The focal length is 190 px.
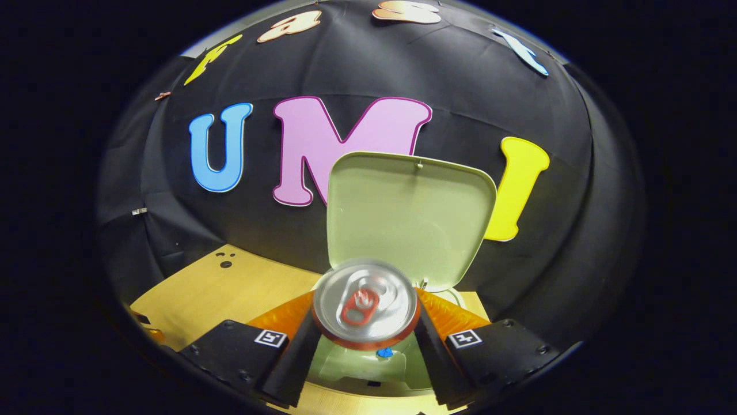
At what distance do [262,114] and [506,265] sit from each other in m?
0.825

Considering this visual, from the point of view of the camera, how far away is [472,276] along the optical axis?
1.555 feet

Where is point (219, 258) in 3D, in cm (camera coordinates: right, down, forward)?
(-64.9, 22.2, 58.6)

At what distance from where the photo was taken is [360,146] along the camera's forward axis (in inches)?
13.60

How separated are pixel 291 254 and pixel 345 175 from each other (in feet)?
1.629

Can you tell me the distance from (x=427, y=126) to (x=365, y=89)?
15.2 centimetres

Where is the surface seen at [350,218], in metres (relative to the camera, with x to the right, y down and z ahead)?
(-0.019, 0.006, 0.206)

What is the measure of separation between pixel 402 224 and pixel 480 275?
0.454m

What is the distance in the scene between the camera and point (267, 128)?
355 millimetres

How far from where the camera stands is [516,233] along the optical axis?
0.375m

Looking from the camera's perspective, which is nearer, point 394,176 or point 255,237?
point 394,176

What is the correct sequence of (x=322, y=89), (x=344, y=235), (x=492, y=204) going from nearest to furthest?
(x=492, y=204), (x=344, y=235), (x=322, y=89)

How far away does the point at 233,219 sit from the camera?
0.527m

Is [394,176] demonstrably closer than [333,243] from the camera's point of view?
Yes

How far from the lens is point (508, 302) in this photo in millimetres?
493

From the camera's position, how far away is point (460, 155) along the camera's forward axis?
12.67 inches

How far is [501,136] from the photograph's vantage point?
28.0 centimetres

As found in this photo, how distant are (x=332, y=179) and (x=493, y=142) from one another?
33.8 cm

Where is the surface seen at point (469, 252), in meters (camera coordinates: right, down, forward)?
(0.120, 0.053, 0.192)

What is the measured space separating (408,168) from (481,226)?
110 millimetres

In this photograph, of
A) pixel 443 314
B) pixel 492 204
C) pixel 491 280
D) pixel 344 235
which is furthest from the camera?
pixel 491 280

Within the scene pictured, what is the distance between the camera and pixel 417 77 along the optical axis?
26.3cm
